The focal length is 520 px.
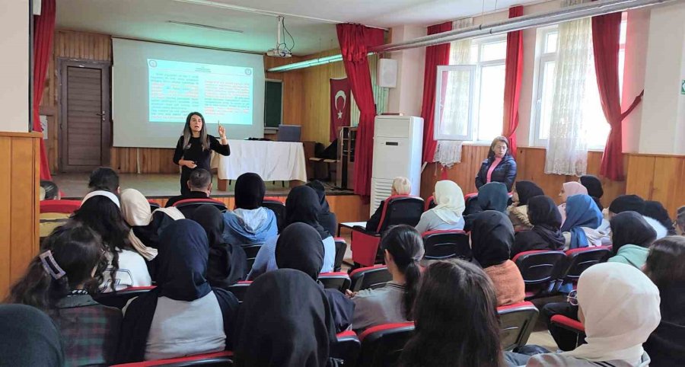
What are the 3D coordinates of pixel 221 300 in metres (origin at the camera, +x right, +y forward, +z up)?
(-0.45, 1.93, -0.44)

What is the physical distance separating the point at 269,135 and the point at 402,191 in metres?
6.95

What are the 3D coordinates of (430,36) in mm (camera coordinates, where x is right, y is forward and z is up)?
(1165, 6844, 1941)

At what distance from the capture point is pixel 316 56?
36.2 ft

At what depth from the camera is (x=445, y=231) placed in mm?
3982

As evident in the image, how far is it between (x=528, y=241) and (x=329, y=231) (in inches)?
59.6

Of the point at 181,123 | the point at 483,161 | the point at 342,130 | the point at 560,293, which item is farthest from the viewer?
the point at 181,123

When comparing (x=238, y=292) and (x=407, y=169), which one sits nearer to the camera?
(x=238, y=292)

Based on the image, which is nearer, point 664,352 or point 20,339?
point 20,339

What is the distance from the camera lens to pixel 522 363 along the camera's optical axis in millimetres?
1943

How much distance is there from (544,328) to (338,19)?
5.32 metres

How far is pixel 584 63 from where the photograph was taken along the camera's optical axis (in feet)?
18.8

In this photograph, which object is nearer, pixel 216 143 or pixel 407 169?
pixel 216 143

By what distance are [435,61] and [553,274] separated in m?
4.79

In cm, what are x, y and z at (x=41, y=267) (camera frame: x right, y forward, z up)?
(-97, 167, -27)

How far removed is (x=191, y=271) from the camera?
5.90 ft

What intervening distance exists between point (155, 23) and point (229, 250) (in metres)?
6.89

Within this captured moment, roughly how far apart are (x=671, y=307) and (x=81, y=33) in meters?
10.1

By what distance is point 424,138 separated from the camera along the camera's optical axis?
25.4ft

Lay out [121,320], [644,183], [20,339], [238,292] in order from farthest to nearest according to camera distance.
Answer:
1. [644,183]
2. [238,292]
3. [121,320]
4. [20,339]

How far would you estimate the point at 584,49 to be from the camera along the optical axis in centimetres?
575

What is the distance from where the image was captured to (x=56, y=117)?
30.9 feet

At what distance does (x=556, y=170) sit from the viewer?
6000 millimetres
